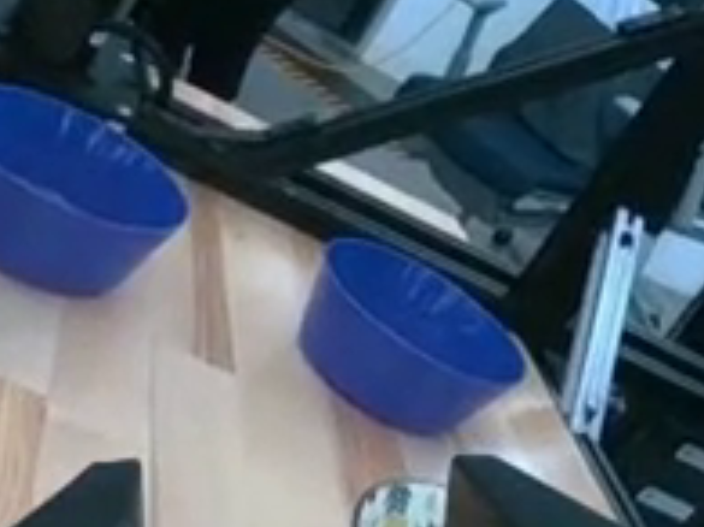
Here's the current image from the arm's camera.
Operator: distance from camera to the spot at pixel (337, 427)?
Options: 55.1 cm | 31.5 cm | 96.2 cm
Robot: 55.1 cm
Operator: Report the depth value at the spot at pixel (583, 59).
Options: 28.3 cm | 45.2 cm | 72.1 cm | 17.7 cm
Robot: 72.1 cm
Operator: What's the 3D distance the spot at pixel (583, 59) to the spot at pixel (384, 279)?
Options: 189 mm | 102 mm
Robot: 189 mm
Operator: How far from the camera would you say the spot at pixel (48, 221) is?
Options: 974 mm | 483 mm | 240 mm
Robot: 483 mm
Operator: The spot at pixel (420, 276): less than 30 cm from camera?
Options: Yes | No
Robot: No
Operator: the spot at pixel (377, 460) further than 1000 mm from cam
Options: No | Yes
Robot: No
